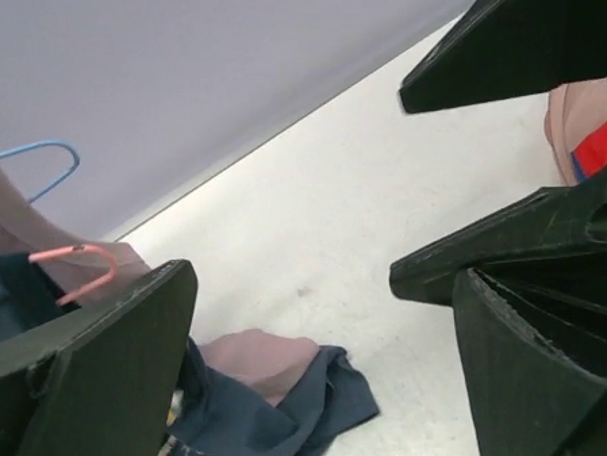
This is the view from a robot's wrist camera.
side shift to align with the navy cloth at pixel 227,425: 10 centimetres left
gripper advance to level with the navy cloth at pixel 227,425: 9 centimetres
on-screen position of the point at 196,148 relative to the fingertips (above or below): above
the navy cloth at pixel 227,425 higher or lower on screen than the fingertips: lower
